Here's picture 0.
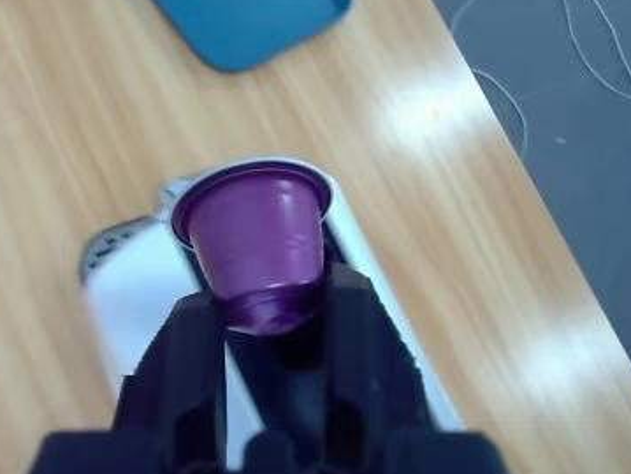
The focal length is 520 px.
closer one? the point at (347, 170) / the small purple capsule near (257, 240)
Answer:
The small purple capsule near (257, 240).
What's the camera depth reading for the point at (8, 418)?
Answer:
0.294 m.
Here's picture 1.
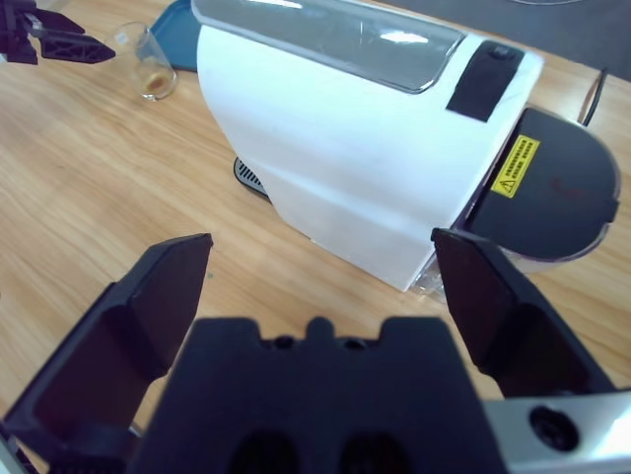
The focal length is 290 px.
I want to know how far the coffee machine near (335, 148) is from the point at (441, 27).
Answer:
0.081 m.
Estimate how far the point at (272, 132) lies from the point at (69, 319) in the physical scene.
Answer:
0.361 m.
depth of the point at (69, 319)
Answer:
0.355 m.
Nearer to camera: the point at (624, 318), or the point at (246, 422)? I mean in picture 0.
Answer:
The point at (246, 422).
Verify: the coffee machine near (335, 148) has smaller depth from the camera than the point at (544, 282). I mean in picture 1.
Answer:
Yep.
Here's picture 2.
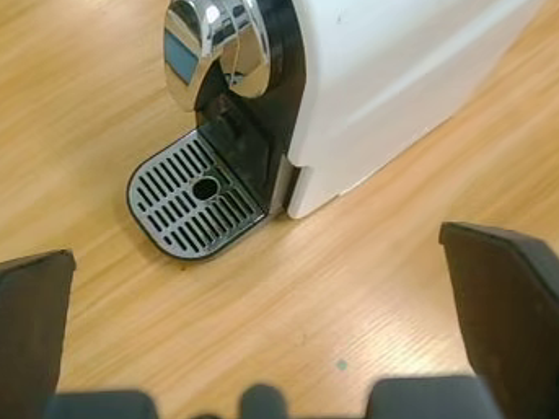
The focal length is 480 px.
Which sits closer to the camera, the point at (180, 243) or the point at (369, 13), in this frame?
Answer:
The point at (369, 13).
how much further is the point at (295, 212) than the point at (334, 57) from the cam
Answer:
0.157 m.
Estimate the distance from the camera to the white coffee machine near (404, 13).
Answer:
0.209 m.
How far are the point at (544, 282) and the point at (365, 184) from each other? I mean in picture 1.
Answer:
0.255 m.
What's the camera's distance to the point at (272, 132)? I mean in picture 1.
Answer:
0.194 m.
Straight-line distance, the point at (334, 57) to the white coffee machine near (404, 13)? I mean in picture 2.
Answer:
0.037 m.
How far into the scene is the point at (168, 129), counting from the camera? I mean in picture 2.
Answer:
0.388 m.
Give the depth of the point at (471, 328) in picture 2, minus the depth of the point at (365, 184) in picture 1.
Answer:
-0.075 m.
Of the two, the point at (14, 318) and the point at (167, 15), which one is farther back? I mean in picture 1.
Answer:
The point at (167, 15).
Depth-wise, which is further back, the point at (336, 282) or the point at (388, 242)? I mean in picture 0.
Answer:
The point at (388, 242).
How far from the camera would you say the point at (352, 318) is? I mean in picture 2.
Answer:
0.350 m.
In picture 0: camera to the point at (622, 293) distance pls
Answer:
1.578 m.
